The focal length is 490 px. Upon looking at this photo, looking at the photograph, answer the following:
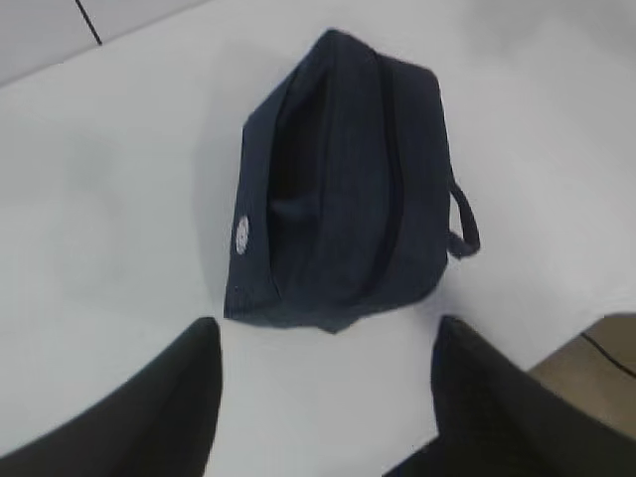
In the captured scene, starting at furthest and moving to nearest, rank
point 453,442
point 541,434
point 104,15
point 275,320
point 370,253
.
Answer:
1. point 104,15
2. point 275,320
3. point 370,253
4. point 453,442
5. point 541,434

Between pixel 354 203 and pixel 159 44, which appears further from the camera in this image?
pixel 159 44

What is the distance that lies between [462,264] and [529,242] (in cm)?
8.2

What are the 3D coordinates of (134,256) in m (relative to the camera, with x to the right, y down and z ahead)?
(-0.188, 0.036, 0.503)

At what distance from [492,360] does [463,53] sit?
597 millimetres

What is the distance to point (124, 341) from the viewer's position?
475 millimetres

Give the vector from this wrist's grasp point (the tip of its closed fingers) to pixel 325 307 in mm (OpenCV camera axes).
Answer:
(3, 28, 222)

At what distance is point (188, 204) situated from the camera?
1.729ft

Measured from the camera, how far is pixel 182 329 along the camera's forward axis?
48.3cm

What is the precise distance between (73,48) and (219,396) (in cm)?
57.3

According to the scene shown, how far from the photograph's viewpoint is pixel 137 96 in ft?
1.856

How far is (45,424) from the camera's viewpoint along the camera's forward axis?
44.5 centimetres

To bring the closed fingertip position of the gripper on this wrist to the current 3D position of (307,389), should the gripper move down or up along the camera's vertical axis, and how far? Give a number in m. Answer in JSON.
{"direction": "down", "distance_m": 0.130}

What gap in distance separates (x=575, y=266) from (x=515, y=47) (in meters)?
0.289

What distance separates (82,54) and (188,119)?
0.494 ft

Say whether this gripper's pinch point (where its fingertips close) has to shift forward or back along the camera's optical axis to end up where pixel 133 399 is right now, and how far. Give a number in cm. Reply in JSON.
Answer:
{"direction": "back", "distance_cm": 4.0}

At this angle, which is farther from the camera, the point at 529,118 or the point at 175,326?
the point at 529,118

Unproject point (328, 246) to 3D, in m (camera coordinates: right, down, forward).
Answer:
(0.007, 0.016, 0.319)

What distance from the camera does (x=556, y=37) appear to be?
64.0cm

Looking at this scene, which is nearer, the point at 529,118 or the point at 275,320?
the point at 275,320

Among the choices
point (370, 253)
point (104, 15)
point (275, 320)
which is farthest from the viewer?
point (104, 15)

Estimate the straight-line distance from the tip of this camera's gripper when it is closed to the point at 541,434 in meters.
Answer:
0.058

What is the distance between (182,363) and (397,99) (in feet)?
1.013

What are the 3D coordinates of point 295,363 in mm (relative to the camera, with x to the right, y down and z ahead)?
(-22, 139, 481)

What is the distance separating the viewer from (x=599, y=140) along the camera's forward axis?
59.3 cm

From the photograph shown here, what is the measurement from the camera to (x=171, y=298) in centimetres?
49.2

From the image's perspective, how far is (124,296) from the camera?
1.604 feet
